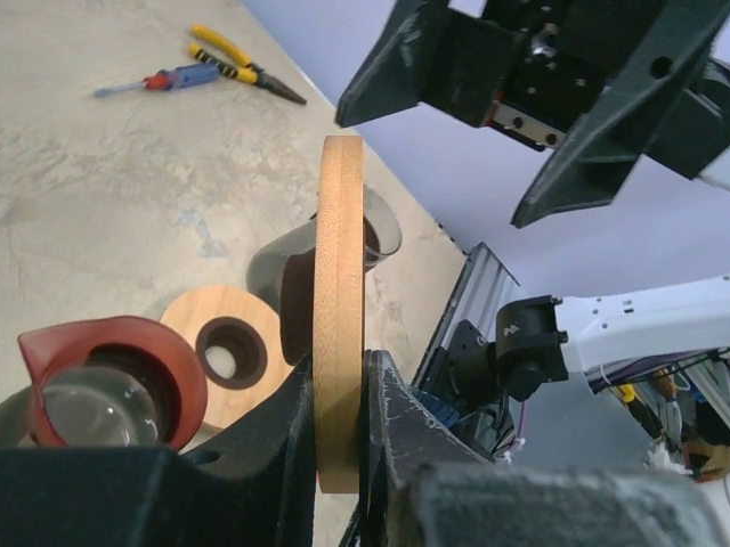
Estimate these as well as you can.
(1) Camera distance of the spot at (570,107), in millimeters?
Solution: Approximately 250 millimeters
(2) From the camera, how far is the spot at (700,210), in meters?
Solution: Approximately 0.643 meters
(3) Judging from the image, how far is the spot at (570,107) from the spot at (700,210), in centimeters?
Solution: Approximately 52.3 centimeters
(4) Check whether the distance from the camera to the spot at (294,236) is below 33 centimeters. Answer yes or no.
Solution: No
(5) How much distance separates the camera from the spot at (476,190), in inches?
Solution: Approximately 30.0 inches
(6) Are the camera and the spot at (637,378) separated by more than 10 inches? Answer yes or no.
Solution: Yes
